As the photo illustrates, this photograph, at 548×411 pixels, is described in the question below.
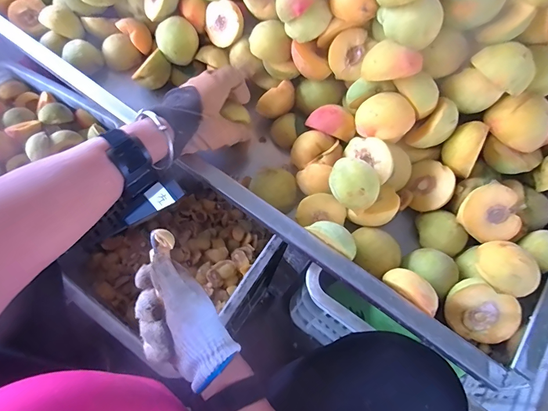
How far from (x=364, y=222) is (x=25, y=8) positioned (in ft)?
2.04

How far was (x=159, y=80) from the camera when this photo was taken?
50.5 cm

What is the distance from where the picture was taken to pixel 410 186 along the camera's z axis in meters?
0.45

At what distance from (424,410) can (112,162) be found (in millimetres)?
403

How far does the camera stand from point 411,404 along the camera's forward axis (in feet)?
1.26

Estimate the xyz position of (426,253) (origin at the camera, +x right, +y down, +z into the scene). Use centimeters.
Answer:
(17.0, 5.5, 41.1)

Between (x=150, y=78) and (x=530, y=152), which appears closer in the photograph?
(x=530, y=152)

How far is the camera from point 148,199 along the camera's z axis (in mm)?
353

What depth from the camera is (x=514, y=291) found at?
371 mm

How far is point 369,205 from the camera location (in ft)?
1.33

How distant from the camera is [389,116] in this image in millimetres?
407

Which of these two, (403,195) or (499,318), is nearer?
(499,318)

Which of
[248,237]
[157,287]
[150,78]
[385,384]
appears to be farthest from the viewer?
[248,237]

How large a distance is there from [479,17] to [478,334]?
335mm

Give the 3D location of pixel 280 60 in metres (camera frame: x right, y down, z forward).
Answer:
(0.008, -0.195, 0.475)

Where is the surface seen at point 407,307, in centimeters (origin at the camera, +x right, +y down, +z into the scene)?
(13.0, 10.1, 35.8)

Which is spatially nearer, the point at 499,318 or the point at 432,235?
the point at 499,318

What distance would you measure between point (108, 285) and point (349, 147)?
1.917 ft

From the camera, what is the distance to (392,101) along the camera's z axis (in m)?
0.41

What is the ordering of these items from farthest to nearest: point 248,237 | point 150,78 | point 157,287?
point 248,237, point 150,78, point 157,287

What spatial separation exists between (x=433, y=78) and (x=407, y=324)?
11.05 inches

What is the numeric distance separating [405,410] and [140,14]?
0.63m

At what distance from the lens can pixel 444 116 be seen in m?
0.43
